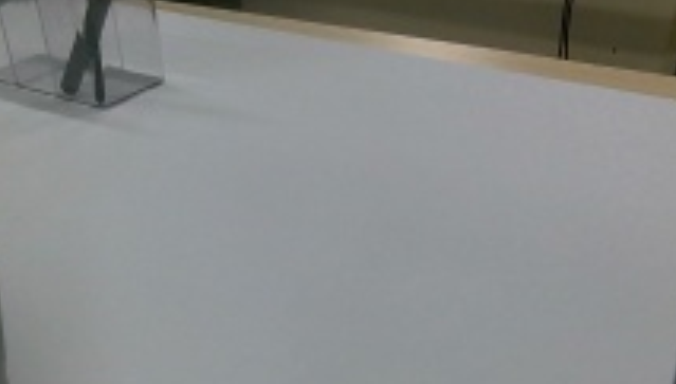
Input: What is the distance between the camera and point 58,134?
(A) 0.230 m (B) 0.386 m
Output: (B)
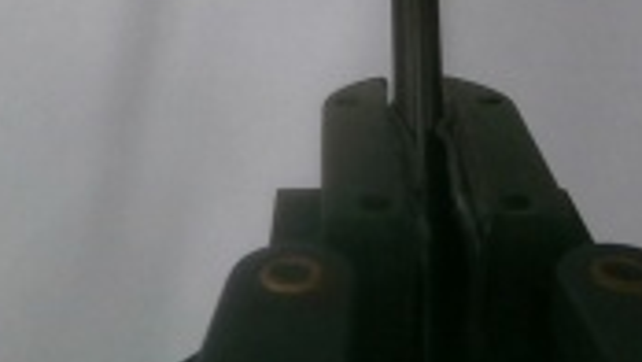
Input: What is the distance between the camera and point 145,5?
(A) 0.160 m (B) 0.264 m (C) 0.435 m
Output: (A)
